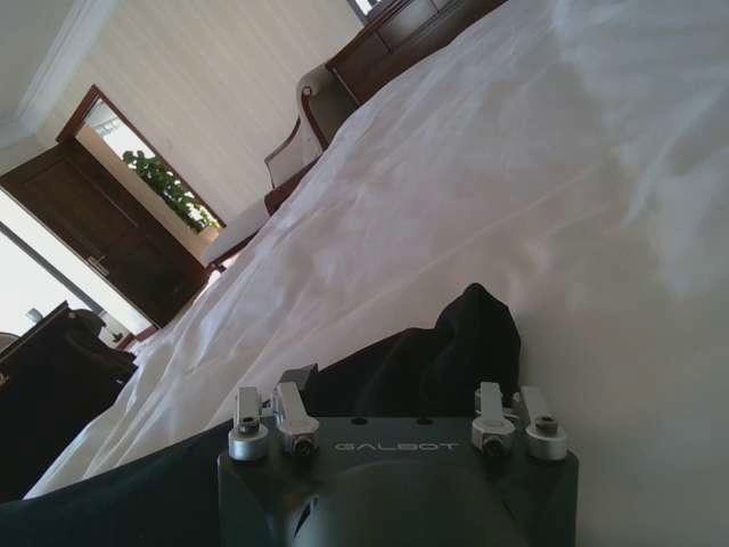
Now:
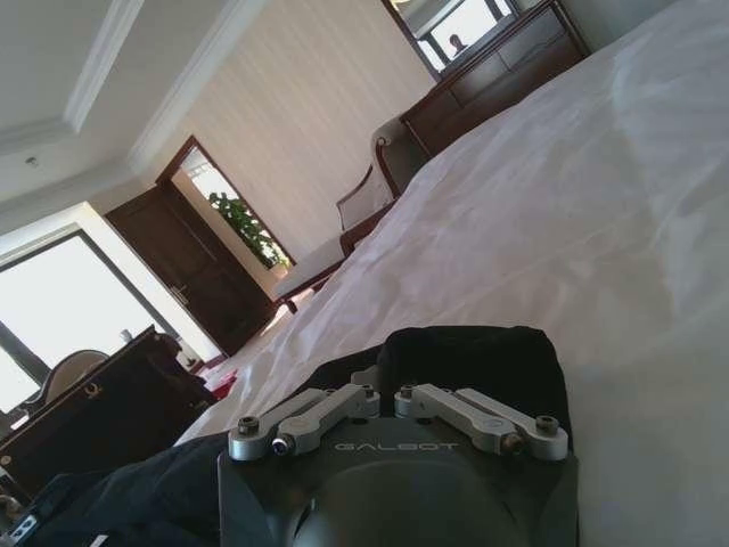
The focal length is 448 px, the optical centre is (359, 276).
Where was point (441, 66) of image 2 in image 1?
[368, 8]
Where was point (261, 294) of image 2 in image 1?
[191, 260]
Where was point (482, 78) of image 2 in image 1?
[411, 19]
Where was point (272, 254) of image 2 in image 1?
[201, 217]
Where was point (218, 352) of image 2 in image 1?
[148, 324]
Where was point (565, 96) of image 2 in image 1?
[499, 31]
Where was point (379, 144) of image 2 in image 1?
[305, 93]
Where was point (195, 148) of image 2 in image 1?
[100, 101]
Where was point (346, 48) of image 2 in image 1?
out of view
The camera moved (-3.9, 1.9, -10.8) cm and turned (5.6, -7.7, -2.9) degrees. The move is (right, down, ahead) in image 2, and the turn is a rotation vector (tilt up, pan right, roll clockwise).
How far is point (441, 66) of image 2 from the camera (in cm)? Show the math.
In image 1: (368, 8)
Lens distortion: small
Corrected for the turn = (368, 8) rotated by (-5.6, 7.7, 2.9) degrees = (439, 64)
Parallax in x = 439 - 441 = -2 px, too small to triangulate
Depth by eye ~ 330.4 cm
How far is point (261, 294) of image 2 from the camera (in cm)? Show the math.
In image 1: (191, 260)
Lens distortion: small
Corrected for the turn = (191, 260) rotated by (-5.6, 7.7, 2.9) degrees = (257, 297)
Parallax in x = 257 - 261 = -4 px, too small to triangulate
Depth by eye ~ 557.4 cm
